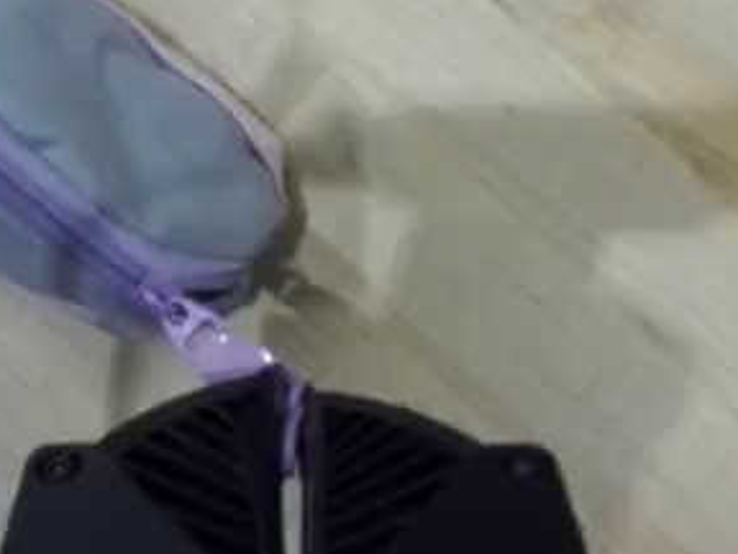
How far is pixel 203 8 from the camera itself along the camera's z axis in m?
0.298

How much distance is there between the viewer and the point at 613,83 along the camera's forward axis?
30.4 cm

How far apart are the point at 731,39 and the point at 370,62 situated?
0.363ft

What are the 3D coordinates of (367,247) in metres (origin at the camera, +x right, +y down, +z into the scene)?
(-0.001, -0.009, 0.309)

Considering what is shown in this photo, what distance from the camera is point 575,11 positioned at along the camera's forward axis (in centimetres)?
30.0

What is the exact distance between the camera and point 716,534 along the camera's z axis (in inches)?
12.73

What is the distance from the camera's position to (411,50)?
11.84 inches

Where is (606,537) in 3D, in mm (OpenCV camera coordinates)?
(80, 89, 323)

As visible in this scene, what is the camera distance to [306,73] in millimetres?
301

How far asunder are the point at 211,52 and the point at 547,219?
120 millimetres

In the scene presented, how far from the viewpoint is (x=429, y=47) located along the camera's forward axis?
0.301m

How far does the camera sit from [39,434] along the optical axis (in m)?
0.316

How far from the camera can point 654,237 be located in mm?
310

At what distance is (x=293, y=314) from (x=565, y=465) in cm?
10.5

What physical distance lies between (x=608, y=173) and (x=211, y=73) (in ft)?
0.427

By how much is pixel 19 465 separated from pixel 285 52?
0.169m

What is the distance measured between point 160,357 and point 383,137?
0.344ft

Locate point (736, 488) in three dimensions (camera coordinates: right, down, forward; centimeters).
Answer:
(12.2, 7.1, 32.1)
